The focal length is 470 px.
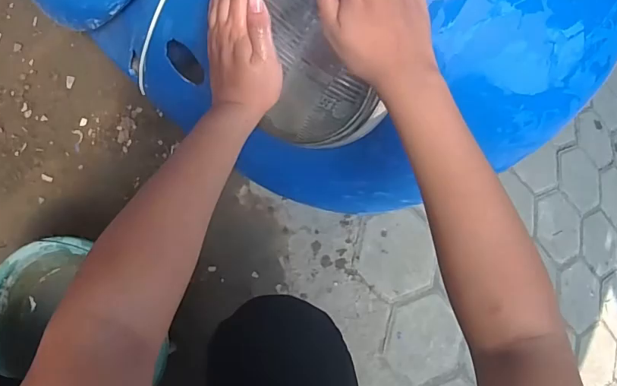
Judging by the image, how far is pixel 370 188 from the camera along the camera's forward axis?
61.6 cm

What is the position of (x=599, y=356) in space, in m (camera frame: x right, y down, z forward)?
(0.856, 0.485, 1.107)

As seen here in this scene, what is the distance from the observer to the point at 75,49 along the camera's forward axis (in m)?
0.956

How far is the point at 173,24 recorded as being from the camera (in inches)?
23.04

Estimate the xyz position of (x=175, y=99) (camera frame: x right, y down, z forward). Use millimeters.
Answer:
(-203, -143, 689)

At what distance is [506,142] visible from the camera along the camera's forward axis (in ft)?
1.673

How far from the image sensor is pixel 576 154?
128.7 cm

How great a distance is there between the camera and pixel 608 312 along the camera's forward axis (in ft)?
3.827

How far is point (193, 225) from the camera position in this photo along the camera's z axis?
383 mm

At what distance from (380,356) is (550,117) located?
62.0cm

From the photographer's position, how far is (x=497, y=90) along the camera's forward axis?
17.90 inches

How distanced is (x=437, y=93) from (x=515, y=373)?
23.7 cm

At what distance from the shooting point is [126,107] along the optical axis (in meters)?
0.961

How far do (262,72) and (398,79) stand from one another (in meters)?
0.139

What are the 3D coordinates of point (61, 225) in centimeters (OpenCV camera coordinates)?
(-50.6, 7.4, 86.5)
